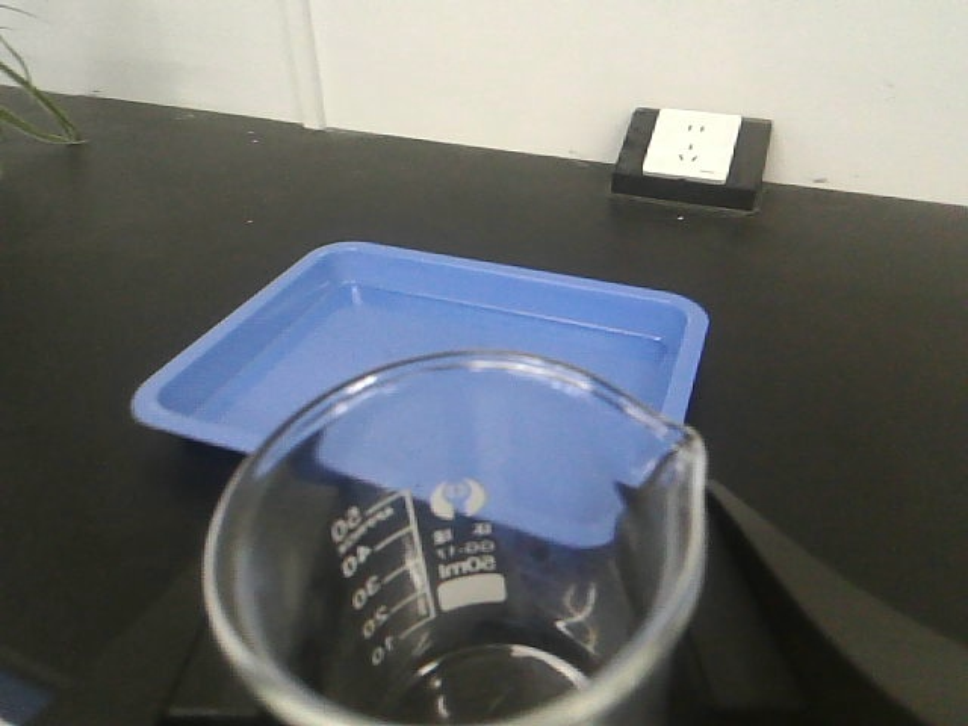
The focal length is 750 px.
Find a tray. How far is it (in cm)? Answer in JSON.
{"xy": [360, 306], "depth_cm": 61.6}
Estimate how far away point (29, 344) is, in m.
0.58
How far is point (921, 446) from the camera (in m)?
0.47
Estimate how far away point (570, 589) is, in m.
0.12
